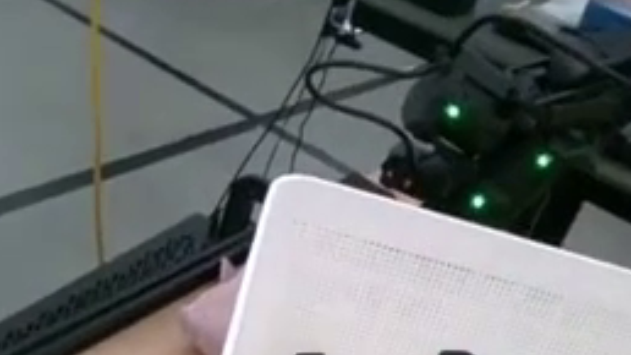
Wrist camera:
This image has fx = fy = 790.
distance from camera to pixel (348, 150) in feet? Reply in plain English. It's 10.5 feet away.
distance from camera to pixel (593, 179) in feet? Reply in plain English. It's 3.5 feet away.
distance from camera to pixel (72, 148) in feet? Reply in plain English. It's 8.5 feet away.
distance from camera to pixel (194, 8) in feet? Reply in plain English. It's 13.8 feet away.
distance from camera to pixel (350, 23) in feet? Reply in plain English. It's 4.1 feet away.
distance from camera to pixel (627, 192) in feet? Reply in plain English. It's 3.4 feet away.
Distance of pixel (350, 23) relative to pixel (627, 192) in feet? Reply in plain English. Estimated: 1.6 feet.
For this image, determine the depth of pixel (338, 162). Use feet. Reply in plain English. The camera is 10.1 feet from pixel (338, 162).
